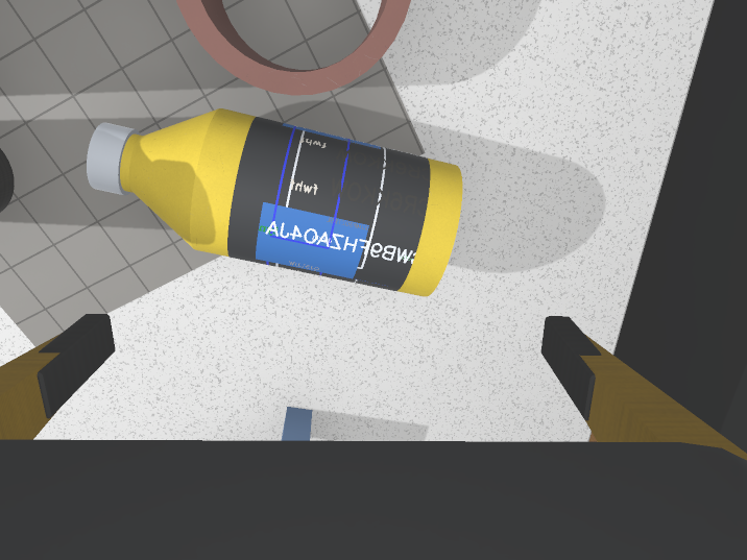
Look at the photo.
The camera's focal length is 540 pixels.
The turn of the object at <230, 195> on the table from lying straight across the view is 14°.
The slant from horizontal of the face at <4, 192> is 90°.
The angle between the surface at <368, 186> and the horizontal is 36°.
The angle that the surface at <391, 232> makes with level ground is 6°.
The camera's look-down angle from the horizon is 67°.
